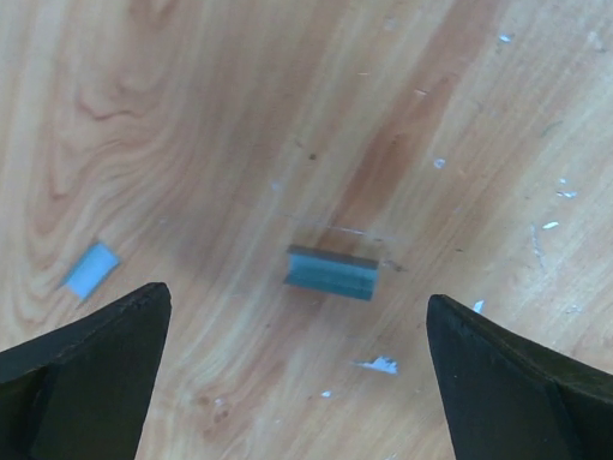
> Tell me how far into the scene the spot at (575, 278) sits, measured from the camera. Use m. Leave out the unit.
0.154
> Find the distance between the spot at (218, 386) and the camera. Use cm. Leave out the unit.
20.5
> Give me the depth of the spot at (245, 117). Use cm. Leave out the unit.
16.2
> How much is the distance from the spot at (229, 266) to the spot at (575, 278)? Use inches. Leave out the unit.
4.8
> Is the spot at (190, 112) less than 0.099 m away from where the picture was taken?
No.
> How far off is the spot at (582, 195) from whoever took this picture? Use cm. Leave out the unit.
14.5
